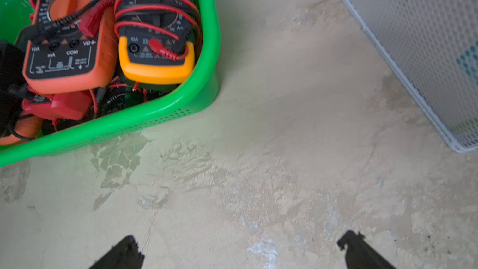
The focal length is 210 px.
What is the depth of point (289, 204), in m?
0.23
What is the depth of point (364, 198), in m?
0.21
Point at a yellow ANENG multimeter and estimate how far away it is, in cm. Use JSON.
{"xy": [157, 29], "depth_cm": 18.7}
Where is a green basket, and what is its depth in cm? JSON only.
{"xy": [1, 23], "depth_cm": 33.6}
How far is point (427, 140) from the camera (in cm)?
21.3
